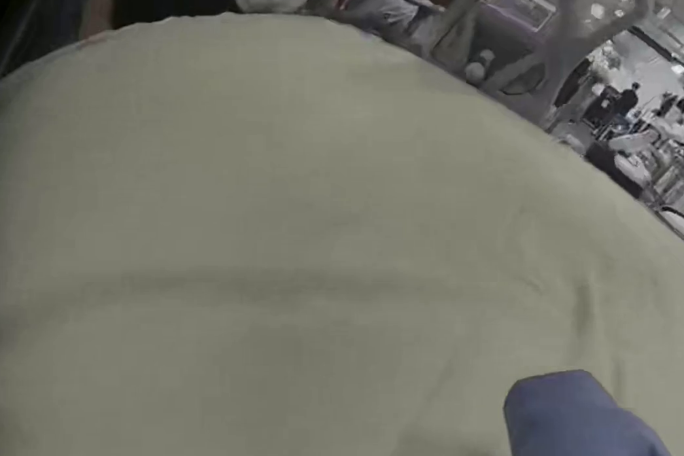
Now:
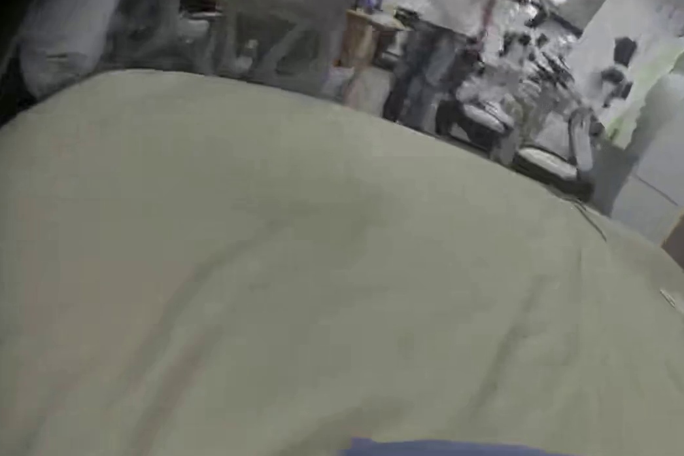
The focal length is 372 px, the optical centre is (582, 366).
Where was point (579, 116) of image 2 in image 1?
out of view
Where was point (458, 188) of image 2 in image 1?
[683, 267]
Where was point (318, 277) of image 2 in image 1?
[662, 342]
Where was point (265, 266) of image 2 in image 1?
[628, 320]
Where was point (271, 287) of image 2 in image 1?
[642, 343]
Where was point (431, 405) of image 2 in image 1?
out of view
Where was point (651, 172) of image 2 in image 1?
out of view
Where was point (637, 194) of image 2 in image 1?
out of view
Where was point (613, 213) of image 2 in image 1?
out of view
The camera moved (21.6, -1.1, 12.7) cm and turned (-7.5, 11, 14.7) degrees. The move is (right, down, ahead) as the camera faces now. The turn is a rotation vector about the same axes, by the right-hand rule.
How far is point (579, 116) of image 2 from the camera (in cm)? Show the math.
Same point in image 1: out of view, so can't triangulate
Depth by eye ≈ 251.3 cm
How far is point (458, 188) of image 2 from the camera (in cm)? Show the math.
Same point in image 1: (683, 267)
Lens distortion: too large to triangulate
Depth by eye ≈ 58.7 cm
